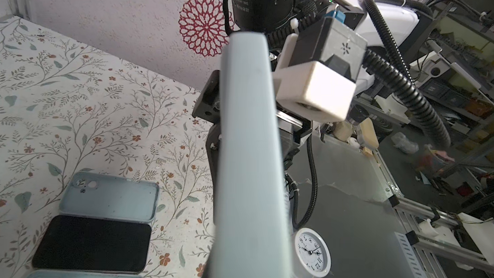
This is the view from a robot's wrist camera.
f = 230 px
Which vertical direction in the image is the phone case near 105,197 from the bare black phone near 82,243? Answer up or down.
Up

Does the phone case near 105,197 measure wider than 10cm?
No

